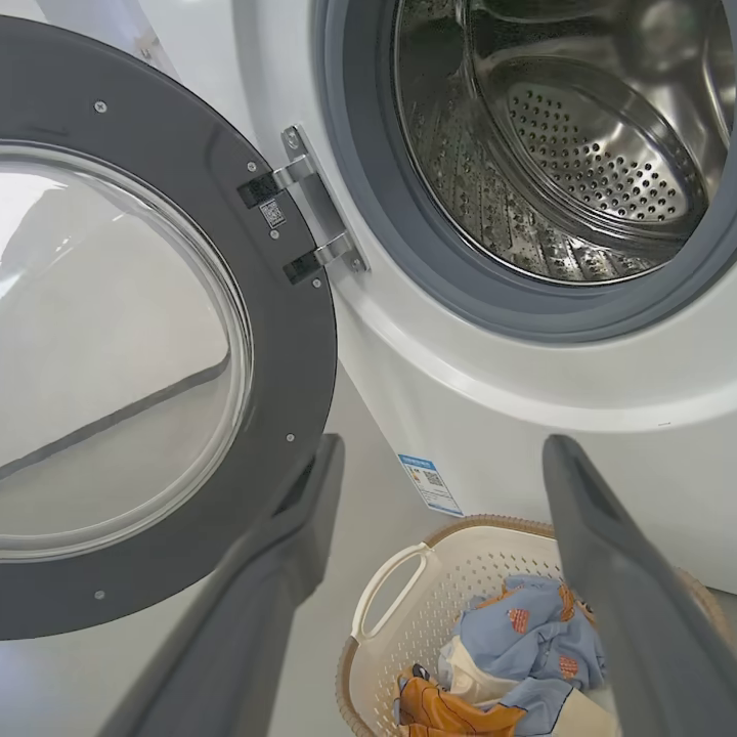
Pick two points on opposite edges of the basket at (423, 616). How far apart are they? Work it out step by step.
Actual span ≈ 21.7 cm
Endpoints: (337, 700), (524, 520)
Span in the image = sqrt((524 - 337)^2 + (700 - 520)^2) = 260 px
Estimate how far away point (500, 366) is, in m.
0.47
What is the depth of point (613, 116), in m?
0.57
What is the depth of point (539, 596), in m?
0.41
